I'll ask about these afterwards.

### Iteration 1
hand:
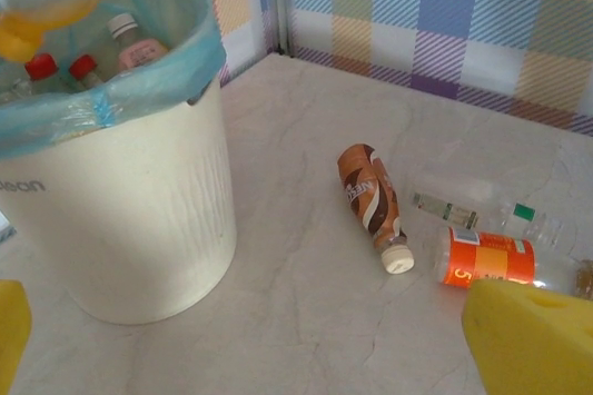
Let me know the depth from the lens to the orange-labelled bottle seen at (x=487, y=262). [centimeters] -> 41.8

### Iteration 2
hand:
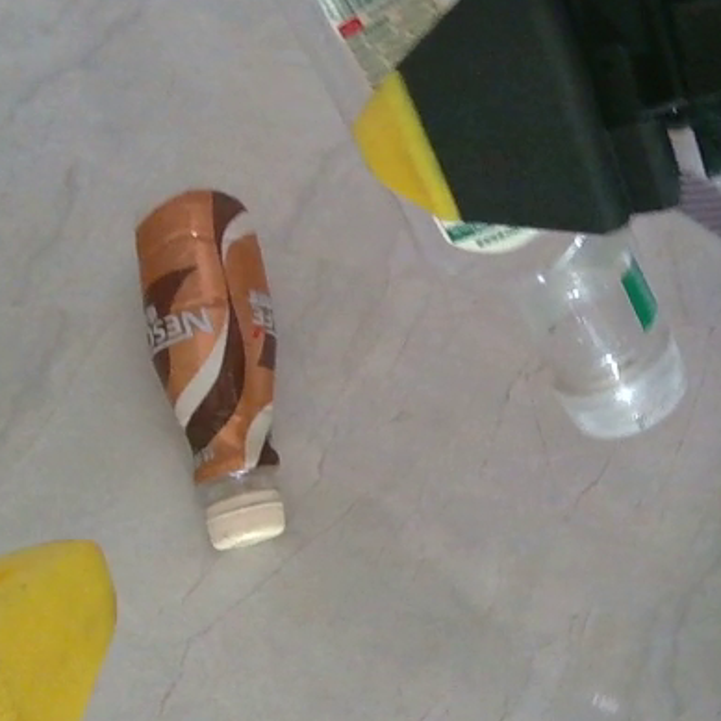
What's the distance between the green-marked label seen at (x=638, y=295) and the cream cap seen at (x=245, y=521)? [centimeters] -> 19.6
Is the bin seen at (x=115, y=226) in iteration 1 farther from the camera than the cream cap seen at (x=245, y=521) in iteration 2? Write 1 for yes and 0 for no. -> 1
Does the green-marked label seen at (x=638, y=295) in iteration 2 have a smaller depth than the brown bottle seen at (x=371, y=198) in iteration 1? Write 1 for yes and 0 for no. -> 1
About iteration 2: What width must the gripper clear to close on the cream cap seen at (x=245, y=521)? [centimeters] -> 2.1
